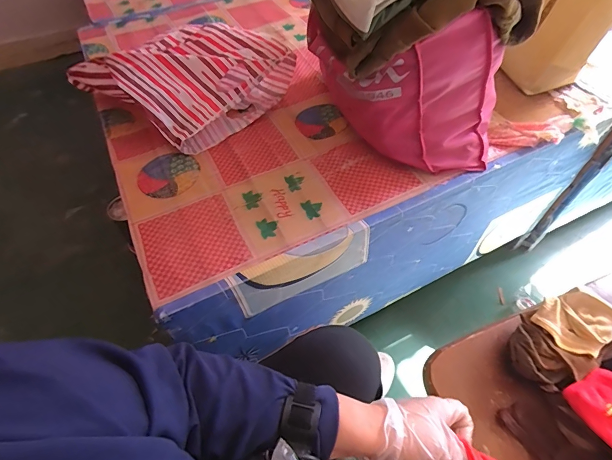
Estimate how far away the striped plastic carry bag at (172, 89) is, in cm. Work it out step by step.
Opposite edges: (67, 76), (295, 54)
Actual size: about 46.8 cm
Apparent size = sqrt((295 - 67)^2 + (76 - 54)^2) = 229 px
Focal length: about 360 px
Depth = focal length * actual size / apparent size = 360 * 46.8 / 229 = 73.6 cm
